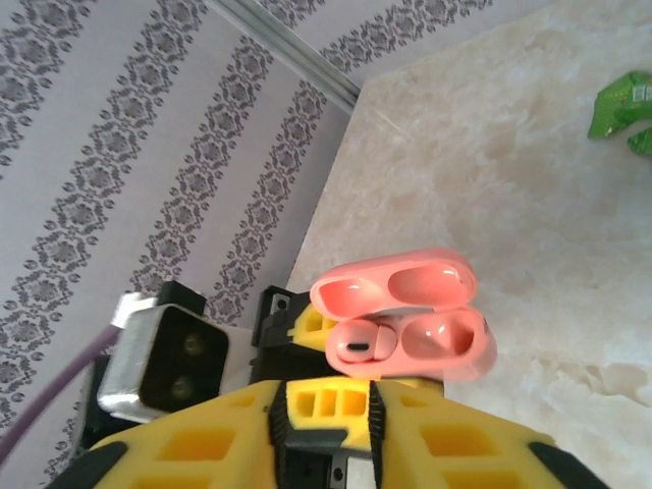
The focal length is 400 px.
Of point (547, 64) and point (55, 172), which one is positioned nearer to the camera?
point (547, 64)

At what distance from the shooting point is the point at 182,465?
58mm

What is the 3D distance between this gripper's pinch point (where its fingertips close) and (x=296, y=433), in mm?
76

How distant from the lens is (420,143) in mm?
584

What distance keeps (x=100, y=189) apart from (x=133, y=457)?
0.629 meters

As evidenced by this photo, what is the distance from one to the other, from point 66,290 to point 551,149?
0.657m

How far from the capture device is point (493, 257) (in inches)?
16.56

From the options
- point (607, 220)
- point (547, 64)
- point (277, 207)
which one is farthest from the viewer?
point (277, 207)

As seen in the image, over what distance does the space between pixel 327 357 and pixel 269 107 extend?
2.195 feet

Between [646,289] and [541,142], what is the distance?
191 mm

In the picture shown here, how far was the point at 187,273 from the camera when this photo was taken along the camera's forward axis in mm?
678

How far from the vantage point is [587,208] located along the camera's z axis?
1.194 feet

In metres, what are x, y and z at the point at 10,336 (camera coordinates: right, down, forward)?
(-0.434, 0.121, 0.545)

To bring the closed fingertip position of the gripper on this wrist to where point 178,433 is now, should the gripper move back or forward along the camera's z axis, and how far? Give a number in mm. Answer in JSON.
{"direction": "back", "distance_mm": 23}

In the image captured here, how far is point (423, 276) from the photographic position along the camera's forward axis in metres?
0.137

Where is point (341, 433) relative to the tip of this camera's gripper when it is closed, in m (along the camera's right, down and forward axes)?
(0.005, 0.033, 0.055)

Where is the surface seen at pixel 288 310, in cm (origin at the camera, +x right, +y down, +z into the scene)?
(-1.8, 3.0, 19.5)

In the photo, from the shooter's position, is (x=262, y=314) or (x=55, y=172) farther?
(x=55, y=172)

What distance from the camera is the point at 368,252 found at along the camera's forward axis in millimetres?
582

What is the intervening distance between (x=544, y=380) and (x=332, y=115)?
64.2 centimetres

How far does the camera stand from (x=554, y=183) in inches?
15.68

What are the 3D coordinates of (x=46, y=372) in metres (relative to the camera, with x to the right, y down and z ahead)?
(-0.403, 0.178, 0.571)

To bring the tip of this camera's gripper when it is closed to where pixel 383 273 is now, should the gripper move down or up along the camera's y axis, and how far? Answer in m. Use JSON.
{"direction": "up", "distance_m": 0.027}

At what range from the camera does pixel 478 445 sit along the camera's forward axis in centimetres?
6.9

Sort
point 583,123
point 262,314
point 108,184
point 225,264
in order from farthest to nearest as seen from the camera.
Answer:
point 225,264 → point 108,184 → point 583,123 → point 262,314

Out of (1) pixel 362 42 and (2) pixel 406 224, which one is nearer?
(2) pixel 406 224

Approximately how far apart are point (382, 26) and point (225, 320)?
1.837 ft
